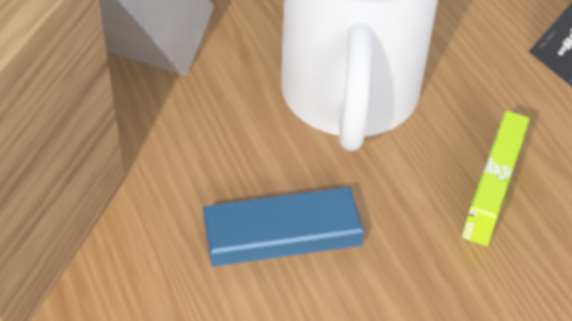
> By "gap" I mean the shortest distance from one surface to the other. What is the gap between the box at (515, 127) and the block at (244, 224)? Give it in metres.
0.043
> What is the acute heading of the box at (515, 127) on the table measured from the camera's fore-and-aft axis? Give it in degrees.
20
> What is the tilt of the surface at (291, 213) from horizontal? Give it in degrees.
0
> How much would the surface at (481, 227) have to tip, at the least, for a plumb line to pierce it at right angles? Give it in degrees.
90
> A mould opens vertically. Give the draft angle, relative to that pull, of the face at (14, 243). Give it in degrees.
0
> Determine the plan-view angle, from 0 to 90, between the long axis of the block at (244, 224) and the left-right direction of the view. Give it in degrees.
11
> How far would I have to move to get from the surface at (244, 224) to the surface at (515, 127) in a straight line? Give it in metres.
0.126
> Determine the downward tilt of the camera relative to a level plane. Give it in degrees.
50
